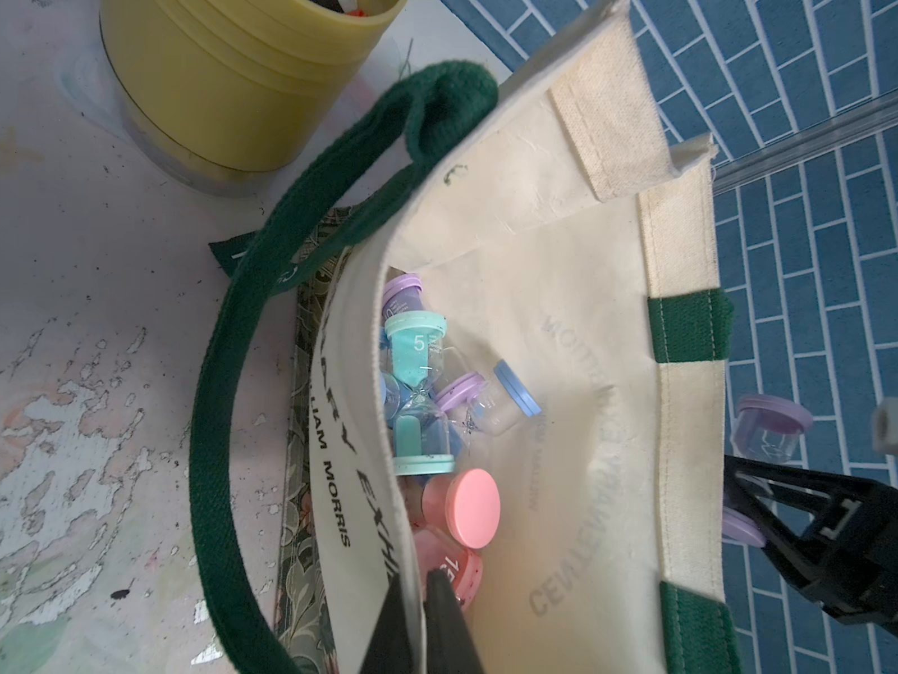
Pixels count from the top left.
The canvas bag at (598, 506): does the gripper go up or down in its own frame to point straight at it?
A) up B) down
B)
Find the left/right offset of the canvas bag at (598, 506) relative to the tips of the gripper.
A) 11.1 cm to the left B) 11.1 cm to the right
B)
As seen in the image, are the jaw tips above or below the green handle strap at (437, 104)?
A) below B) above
A)
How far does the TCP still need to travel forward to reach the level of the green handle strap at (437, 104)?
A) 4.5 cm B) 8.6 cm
A)
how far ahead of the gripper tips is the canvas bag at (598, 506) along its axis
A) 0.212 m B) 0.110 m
B)
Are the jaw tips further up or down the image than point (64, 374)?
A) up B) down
B)
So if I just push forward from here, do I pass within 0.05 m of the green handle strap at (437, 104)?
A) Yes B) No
B)
